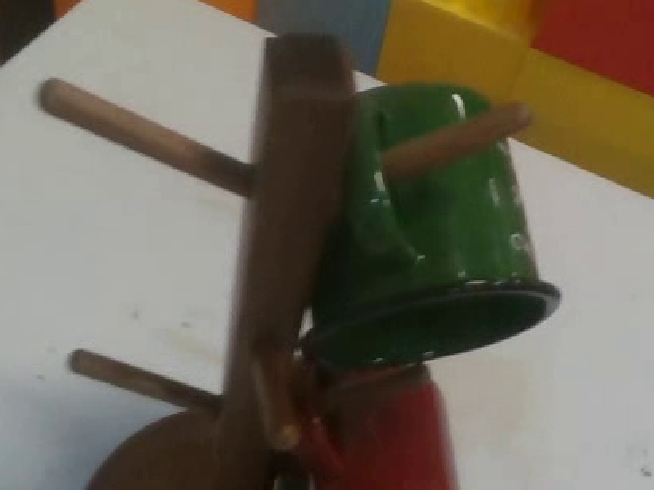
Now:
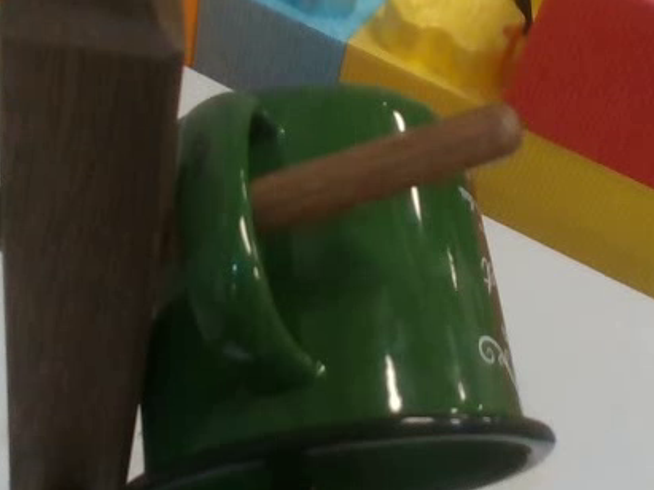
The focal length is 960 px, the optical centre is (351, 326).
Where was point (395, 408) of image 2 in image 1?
[462, 276]
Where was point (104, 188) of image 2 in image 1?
[312, 164]
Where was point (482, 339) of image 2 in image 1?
[514, 235]
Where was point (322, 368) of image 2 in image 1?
[421, 256]
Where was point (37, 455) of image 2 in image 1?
[255, 318]
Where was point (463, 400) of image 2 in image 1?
[502, 270]
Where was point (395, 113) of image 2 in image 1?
[456, 100]
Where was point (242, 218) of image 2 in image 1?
[377, 172]
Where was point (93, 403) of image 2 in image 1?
[291, 284]
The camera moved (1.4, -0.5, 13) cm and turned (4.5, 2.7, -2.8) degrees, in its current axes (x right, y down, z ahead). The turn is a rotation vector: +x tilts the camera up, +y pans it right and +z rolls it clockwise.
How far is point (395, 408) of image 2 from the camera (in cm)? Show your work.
Match in image 1: (462, 276)
Lens distortion: small
With the camera's turn undone = (462, 276) rotated by (-4.5, -2.7, 2.8) degrees = (417, 356)
Disparity in y = 356 − 408 = -52 px
Pixels from centre = 356 − 326 = 30 px
Depth = (focal length × move down − pixels from centre × move ahead) ÷ disparity = (960 × (-0.5) − 30 × 13) ÷ (-52) = (-480 − 390) ÷ (-52) = -870 ÷ (-52) = 16.7 cm
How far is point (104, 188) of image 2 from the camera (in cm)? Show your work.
Match in image 1: (312, 164)
Lens distortion: small
With the camera's turn undone = (312, 164) rotated by (-4.5, -2.7, 2.8) degrees = (273, 238)
Disparity in x = 273 − 104 = 169 px
Pixels from centre = 273 − 351 = -78 px
Depth = (focal length × move right − pixels from centre × move ahead) ÷ disparity = (960 × 1.4 − (-78) × 13) ÷ 169 = (1344 − (-1014)) ÷ 169 = 2358 ÷ 169 = 14.0 cm
